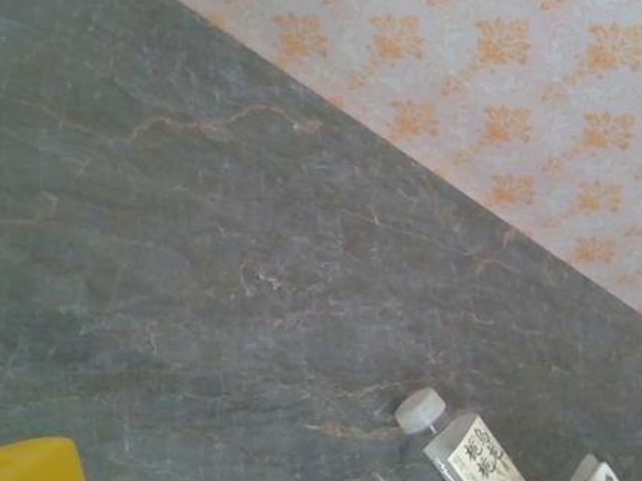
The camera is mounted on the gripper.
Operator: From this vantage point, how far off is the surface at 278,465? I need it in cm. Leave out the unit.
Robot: 42.0
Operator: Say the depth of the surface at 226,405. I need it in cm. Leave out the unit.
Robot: 41.9
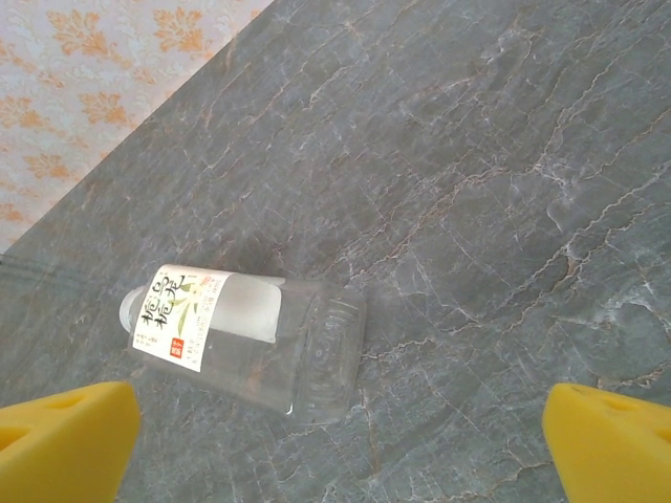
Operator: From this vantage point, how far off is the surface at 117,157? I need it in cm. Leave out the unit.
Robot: 50.4
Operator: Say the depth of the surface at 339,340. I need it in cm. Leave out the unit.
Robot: 20.5
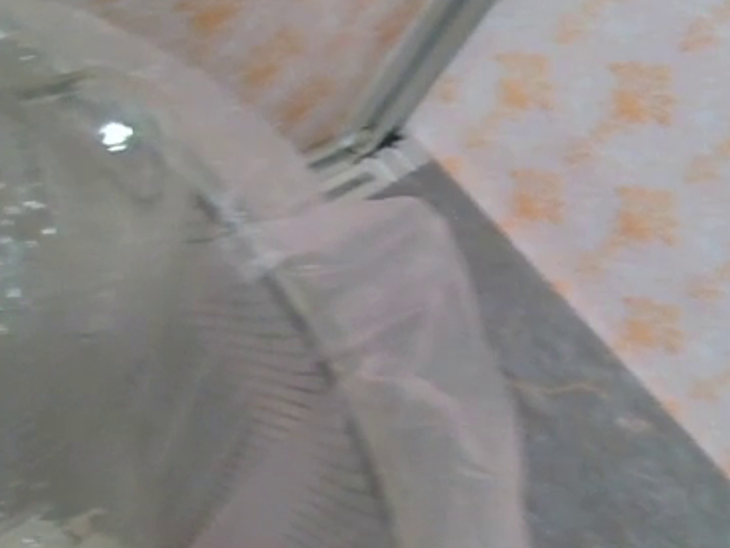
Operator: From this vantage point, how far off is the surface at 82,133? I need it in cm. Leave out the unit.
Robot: 16.3
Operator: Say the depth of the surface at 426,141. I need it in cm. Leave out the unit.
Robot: 69.1
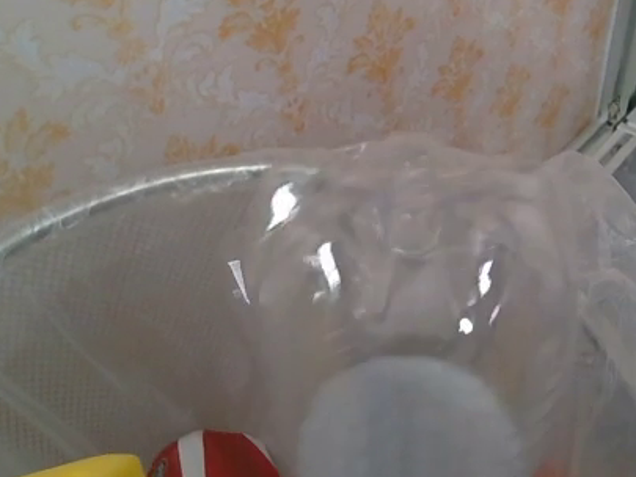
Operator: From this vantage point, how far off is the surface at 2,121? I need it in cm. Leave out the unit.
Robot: 24.8
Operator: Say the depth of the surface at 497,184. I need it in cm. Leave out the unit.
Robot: 20.4
